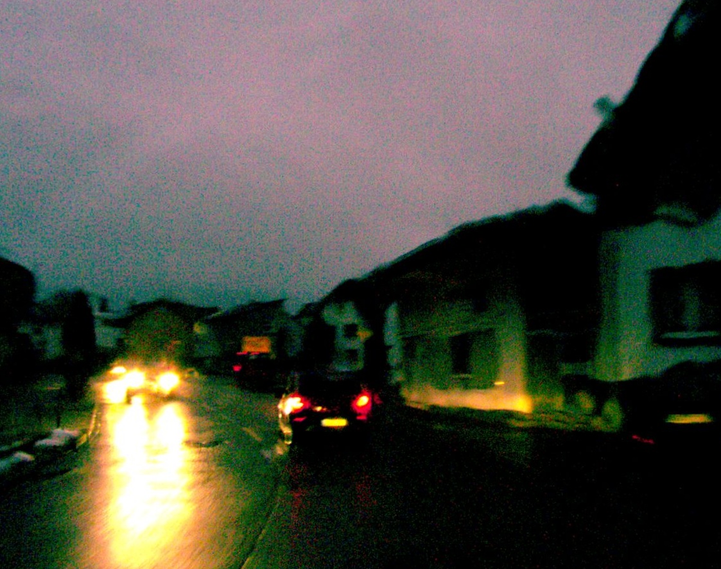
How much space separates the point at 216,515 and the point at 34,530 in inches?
66.7

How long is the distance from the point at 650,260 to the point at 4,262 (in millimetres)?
37246

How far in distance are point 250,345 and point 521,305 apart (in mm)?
34548

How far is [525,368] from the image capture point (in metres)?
15.2

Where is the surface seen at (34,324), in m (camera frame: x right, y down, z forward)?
(-15.07, 2.11, 33.04)

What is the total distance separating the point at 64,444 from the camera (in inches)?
522

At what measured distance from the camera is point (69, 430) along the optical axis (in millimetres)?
14551

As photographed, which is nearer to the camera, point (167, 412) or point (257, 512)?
point (257, 512)

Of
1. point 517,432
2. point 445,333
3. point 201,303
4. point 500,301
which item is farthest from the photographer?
point 201,303

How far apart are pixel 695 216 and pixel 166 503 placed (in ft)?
33.9

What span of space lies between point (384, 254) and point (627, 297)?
14542mm

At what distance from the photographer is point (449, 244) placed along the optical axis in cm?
1548

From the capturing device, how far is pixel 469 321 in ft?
60.7

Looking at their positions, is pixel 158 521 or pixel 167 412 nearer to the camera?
pixel 158 521

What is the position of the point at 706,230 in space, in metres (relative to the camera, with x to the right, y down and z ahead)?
(6.66, -1.07, 11.20)

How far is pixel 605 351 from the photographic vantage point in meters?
12.6

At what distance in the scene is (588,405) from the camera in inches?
540

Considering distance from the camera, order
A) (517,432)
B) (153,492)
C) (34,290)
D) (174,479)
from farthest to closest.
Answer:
(34,290)
(517,432)
(174,479)
(153,492)

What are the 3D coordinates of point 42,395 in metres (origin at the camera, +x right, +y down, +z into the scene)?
(-6.16, 2.27, 13.58)

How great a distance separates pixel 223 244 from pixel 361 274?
2346cm

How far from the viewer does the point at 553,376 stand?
14880 millimetres

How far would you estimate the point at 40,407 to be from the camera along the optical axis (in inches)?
525
